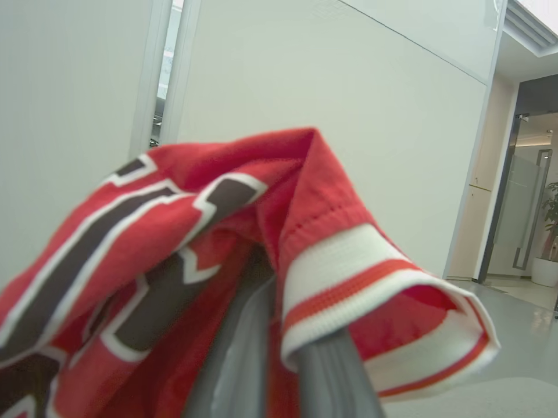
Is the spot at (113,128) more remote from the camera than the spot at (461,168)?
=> No.
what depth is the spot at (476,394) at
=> Approx. 62.9 centimeters.
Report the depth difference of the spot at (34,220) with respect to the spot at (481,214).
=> Approx. -316.3 centimeters.
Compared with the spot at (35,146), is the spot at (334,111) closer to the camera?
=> No.
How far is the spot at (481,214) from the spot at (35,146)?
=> Approx. 440.5 centimeters.
